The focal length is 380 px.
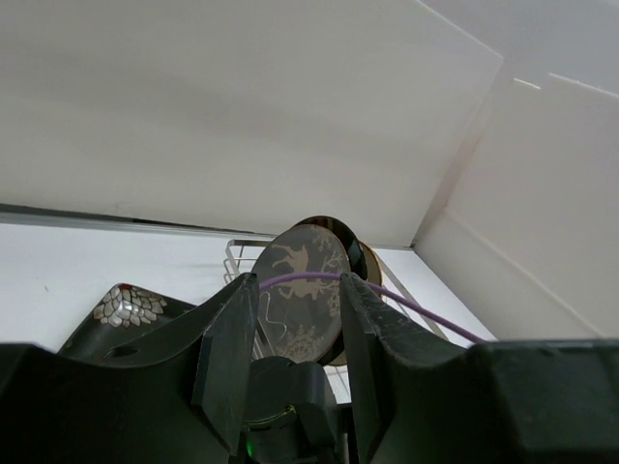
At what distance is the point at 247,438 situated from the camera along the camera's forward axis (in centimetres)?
23.3

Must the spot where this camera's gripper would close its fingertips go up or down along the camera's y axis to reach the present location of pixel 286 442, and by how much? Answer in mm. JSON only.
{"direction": "down", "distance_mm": 114}

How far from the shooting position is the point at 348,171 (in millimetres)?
903

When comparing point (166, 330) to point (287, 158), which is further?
point (287, 158)

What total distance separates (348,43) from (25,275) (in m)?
0.667

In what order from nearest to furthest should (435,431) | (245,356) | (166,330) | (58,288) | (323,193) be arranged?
(435,431), (166,330), (245,356), (58,288), (323,193)

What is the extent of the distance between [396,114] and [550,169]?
0.369 metres

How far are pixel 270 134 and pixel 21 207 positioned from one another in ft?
1.501

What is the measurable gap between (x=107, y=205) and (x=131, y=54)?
27.4cm

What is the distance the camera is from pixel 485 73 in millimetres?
914

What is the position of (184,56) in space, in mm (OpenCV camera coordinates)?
(-209, -296, 614)

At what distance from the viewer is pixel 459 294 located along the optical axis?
1.031m

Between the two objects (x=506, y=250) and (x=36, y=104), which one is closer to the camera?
(x=36, y=104)

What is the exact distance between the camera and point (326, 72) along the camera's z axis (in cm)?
73.8

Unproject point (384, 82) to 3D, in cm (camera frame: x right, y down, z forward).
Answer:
(15.5, -33.2, 80.6)

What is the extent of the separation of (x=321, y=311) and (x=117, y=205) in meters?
0.466

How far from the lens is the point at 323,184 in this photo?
0.892 m

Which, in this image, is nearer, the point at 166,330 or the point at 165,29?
the point at 166,330

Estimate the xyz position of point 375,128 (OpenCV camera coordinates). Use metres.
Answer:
(0.145, -0.251, 0.864)

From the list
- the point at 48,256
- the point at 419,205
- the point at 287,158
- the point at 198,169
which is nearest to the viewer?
the point at 48,256

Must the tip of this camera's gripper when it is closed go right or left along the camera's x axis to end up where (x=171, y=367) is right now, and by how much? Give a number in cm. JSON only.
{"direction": "left", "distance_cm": 1.7}

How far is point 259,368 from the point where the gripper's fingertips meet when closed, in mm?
149

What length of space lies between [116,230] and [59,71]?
0.881 ft

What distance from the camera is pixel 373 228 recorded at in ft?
3.466

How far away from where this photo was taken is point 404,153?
0.946 m

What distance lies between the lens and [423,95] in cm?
87.0

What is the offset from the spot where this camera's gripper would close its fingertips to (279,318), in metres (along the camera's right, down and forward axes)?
(-0.041, 0.098, 0.386)
